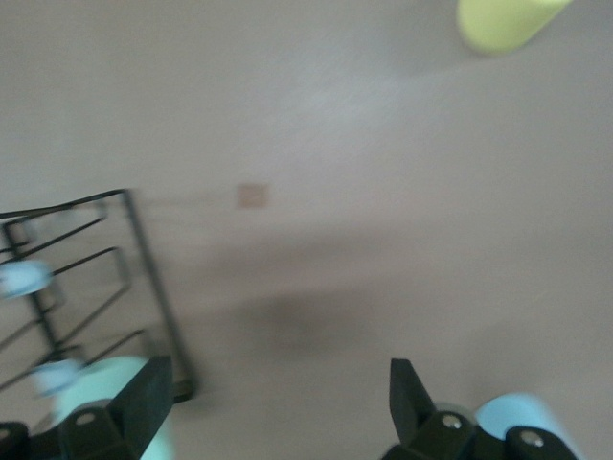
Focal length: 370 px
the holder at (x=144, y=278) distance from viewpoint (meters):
0.38
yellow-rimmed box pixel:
Can't see any yellow-rimmed box
